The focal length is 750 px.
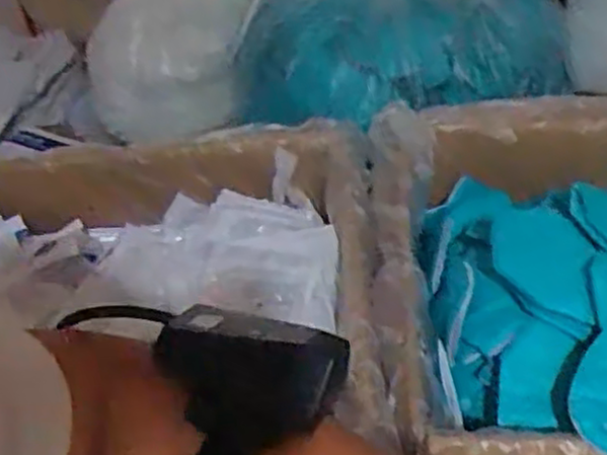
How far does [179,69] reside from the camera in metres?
1.653

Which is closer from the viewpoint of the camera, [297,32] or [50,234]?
[50,234]

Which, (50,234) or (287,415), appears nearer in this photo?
(287,415)

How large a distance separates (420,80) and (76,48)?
2.819 ft

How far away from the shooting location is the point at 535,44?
5.477ft

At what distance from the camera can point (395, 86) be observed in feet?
4.778

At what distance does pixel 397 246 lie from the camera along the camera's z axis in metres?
0.730

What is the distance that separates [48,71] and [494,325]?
4.764 feet

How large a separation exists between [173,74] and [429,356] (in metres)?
1.195

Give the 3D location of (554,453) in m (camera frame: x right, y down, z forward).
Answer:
(0.191, 0.172, 0.562)

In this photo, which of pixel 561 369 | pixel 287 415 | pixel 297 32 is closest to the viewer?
pixel 287 415

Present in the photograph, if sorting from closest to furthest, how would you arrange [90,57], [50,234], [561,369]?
[561,369]
[50,234]
[90,57]

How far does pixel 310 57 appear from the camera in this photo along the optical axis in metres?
1.556

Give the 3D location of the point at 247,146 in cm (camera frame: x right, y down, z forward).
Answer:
(-6.4, -9.4, 87.1)

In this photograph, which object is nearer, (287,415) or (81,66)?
(287,415)

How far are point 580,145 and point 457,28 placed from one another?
687 millimetres

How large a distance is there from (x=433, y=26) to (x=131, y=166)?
811 mm

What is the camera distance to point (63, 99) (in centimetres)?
171.8

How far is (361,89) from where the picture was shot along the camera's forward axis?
1.474 m

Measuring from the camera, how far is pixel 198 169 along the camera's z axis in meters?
0.896

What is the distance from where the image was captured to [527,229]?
0.709 metres

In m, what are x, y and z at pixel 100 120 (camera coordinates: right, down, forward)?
(-0.453, -0.241, 1.705)

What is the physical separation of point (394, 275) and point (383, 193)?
0.417ft
